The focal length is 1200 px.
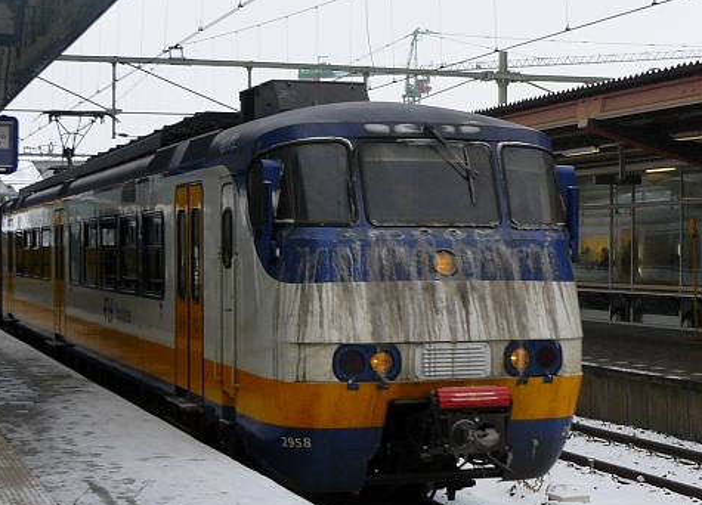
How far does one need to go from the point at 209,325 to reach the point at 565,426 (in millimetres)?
2949

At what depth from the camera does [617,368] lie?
1579 centimetres

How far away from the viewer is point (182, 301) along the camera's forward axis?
34.6 ft

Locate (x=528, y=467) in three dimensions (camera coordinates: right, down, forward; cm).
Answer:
(125, 152, 850)

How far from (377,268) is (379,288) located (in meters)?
0.14

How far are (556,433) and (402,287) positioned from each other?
160cm

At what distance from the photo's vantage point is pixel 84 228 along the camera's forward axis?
49.9 ft

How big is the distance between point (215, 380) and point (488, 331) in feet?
8.06

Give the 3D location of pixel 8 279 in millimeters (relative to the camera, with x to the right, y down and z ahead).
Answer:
(-6616, 526, 23192)

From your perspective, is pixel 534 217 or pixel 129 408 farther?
pixel 129 408

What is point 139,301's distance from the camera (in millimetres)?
12083

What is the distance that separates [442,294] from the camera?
324 inches

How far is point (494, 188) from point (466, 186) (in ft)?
0.74

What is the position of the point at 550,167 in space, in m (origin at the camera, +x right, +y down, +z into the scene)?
(1.51, -0.64, 9.07)

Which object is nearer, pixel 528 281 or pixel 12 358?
pixel 528 281

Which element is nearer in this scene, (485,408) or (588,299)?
(485,408)

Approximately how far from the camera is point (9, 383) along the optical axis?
1327 centimetres

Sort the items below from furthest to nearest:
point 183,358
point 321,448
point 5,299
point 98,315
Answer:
1. point 5,299
2. point 98,315
3. point 183,358
4. point 321,448

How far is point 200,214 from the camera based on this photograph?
9.91 meters

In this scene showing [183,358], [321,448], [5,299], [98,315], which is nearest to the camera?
[321,448]

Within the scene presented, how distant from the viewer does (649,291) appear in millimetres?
22713

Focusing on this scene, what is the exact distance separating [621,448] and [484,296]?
231 inches

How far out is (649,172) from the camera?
72.4ft
